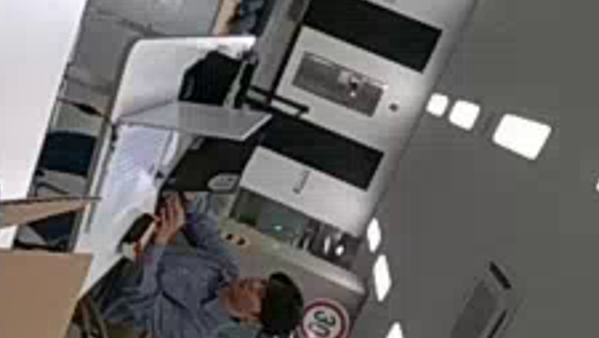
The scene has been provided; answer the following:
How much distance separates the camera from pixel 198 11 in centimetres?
396.1

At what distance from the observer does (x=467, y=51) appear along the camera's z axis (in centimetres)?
919.3

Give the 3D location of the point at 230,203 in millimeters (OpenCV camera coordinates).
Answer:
(-1339, 666, 10925)

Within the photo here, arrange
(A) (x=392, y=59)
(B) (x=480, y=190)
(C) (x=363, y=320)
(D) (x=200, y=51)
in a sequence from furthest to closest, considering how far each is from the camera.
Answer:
(A) (x=392, y=59) → (C) (x=363, y=320) → (B) (x=480, y=190) → (D) (x=200, y=51)

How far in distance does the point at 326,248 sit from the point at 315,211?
0.75m

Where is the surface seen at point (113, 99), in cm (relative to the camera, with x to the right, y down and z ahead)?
(-33.0, -12.3, 99.6)

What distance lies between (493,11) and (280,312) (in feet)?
25.40

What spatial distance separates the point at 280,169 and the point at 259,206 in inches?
33.15

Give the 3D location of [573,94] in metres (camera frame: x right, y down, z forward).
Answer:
(2.033, -0.549, 4.631)

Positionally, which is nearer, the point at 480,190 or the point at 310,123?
the point at 480,190

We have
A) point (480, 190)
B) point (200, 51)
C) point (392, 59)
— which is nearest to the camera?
point (200, 51)

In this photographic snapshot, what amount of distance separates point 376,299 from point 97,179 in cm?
692.5

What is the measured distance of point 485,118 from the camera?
6.60 metres

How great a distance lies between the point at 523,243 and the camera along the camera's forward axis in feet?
13.85

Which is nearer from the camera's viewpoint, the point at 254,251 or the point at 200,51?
the point at 200,51

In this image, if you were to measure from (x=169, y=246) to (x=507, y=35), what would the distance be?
6293mm

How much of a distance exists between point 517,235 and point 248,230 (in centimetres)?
504.0

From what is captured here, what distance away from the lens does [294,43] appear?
10597mm

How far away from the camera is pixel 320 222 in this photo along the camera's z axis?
1100.5 cm

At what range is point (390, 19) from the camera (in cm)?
1031.4

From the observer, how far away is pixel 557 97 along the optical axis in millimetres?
4919

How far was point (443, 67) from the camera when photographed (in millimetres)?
10304

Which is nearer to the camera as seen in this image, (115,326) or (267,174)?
(115,326)
